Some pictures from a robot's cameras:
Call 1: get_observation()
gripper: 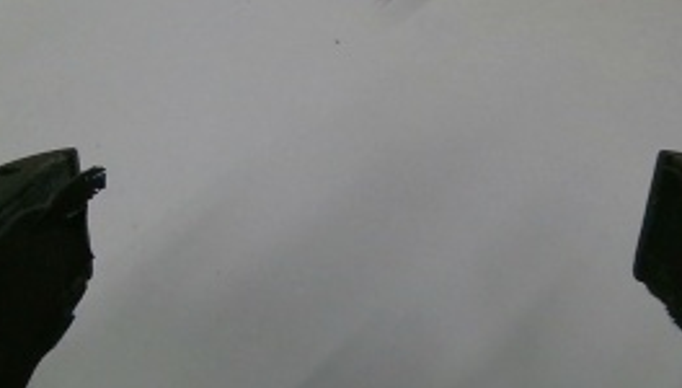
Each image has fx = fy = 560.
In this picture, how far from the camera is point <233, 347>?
14.6 centimetres
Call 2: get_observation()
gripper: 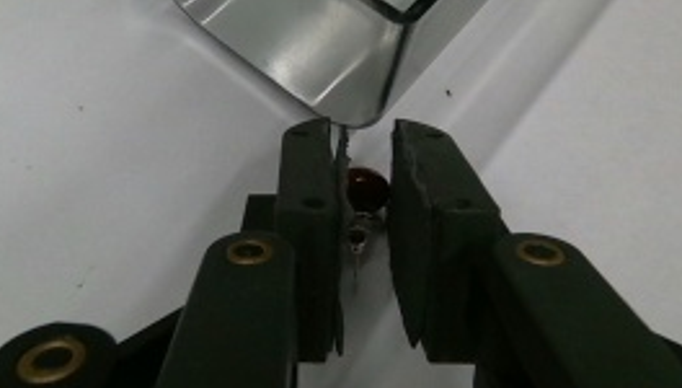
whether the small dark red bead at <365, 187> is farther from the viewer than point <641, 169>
no
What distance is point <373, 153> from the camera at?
11.6 centimetres
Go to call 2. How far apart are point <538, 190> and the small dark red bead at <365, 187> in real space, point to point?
4.3 centimetres
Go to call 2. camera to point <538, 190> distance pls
12.0 centimetres
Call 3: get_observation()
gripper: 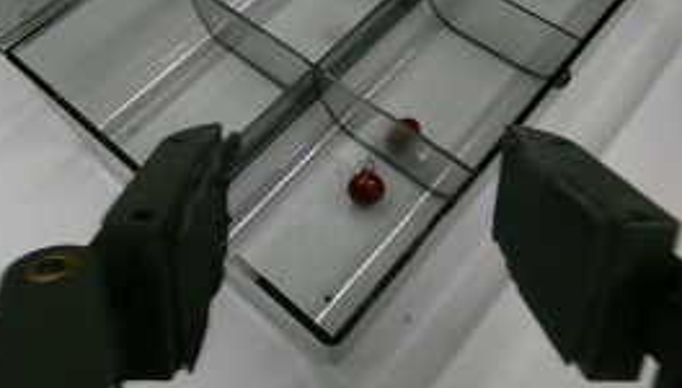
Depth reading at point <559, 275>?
8.4 centimetres
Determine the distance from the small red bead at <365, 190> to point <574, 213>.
9.4 centimetres
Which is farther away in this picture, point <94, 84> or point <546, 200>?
point <94, 84>
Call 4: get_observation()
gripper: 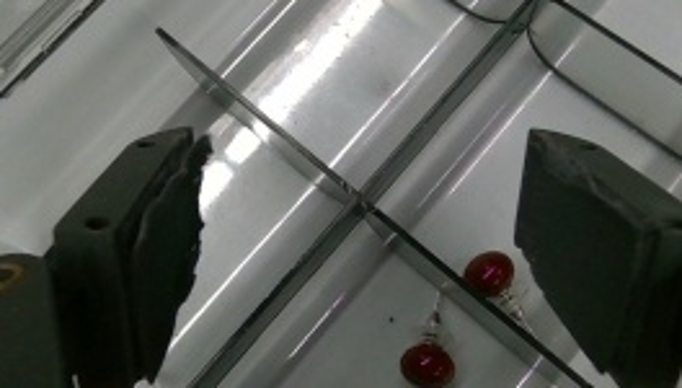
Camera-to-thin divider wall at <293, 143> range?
11.5 centimetres
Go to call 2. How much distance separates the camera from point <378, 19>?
7.7 centimetres
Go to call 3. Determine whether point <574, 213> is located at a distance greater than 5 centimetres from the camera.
yes
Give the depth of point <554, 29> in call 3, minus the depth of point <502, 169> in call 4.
3.9 centimetres
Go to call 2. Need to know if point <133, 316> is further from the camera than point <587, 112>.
no
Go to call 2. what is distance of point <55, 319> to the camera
10.2 centimetres
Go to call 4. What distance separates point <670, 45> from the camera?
14.0 centimetres
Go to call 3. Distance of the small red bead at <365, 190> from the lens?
16.9 centimetres
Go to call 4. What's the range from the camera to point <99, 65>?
15.0 centimetres
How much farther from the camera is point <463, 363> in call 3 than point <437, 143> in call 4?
2.1 centimetres
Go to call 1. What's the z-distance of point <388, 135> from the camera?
17.7 centimetres
